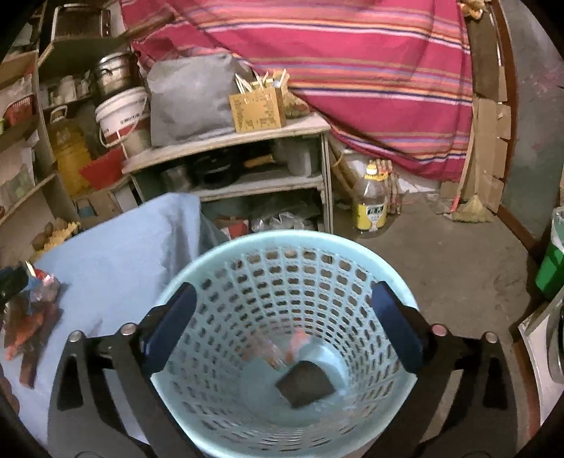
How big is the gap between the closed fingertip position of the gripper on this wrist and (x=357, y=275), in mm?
141

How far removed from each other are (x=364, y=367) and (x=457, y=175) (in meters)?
1.376

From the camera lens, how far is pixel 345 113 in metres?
0.866

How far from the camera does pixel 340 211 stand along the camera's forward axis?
1.149 metres

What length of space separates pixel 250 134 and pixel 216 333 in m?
0.555

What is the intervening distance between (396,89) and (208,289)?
1.085 m

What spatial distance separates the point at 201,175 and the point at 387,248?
85.4 cm

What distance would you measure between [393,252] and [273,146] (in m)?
0.695

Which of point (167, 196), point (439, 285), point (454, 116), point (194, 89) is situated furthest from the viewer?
point (454, 116)

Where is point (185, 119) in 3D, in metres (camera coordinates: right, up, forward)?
(-0.351, 0.385, 0.679)

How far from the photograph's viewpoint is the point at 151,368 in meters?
0.055

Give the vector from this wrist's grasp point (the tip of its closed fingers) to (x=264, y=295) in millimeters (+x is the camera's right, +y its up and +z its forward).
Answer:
(-27, -69, 181)

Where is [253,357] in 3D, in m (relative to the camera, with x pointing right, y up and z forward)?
(-0.047, -0.223, 0.317)

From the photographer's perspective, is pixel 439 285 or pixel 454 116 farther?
pixel 454 116

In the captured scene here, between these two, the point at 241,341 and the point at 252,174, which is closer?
the point at 241,341

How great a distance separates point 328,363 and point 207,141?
27.55 inches

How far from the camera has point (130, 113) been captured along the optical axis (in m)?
0.726

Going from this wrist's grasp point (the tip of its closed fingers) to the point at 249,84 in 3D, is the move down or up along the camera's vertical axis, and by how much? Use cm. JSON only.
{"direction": "up", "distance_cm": 46.2}

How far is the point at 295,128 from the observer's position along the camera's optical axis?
0.597m

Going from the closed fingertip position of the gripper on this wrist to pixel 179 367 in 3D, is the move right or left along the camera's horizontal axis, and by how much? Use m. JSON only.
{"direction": "left", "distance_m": 0.107}

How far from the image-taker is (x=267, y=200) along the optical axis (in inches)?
40.26

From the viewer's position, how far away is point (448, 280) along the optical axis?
69.2 centimetres

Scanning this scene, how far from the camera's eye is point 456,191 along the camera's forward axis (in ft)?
3.449

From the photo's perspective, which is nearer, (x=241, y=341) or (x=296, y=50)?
(x=241, y=341)

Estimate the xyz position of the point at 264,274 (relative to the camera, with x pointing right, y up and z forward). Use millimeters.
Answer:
(-24, -67, 291)

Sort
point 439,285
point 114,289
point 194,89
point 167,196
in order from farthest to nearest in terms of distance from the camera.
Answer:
1. point 439,285
2. point 194,89
3. point 167,196
4. point 114,289

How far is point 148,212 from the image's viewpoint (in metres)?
0.425
